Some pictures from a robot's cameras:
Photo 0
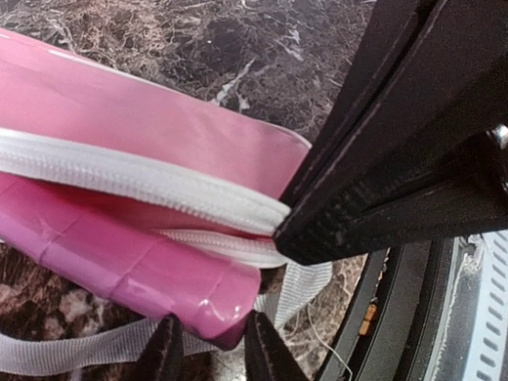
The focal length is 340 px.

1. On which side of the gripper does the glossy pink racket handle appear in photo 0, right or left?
left
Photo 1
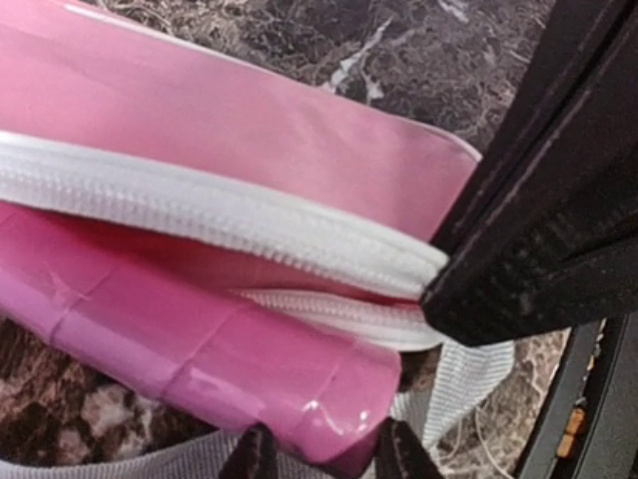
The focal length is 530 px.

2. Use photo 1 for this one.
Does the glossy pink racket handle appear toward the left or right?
left
